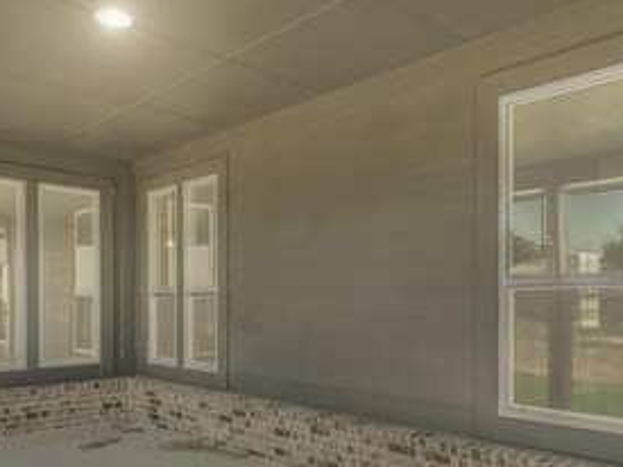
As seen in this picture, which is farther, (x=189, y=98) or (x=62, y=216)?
(x=62, y=216)

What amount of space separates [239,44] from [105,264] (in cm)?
375

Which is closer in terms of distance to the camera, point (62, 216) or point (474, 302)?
point (474, 302)

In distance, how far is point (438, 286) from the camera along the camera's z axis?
3.96 m

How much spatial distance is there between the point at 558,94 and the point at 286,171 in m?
2.37

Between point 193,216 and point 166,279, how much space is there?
78 cm

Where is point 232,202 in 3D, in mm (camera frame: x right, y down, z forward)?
(-698, -252, 5812)

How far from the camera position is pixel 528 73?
3599 millimetres

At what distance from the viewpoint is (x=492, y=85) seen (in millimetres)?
3781

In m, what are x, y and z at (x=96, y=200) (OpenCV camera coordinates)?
(-2.30, -0.32, 7.04)

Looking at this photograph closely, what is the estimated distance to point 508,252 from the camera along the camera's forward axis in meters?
3.61

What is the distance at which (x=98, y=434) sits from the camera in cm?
600

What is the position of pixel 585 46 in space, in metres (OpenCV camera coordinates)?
(1.45, -0.97, 3.35)

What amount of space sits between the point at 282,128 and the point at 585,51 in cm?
260

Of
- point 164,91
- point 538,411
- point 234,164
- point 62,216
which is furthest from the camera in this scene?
point 62,216

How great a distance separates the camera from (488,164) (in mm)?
3747

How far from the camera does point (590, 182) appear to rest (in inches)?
130

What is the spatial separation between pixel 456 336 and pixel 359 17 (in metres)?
1.94

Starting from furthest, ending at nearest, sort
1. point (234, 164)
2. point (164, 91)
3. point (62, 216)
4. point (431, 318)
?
point (62, 216)
point (234, 164)
point (164, 91)
point (431, 318)

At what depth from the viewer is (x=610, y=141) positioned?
10.7 feet

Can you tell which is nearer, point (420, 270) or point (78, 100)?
point (420, 270)

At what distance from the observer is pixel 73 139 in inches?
248

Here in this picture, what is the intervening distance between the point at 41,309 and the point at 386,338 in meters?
3.83
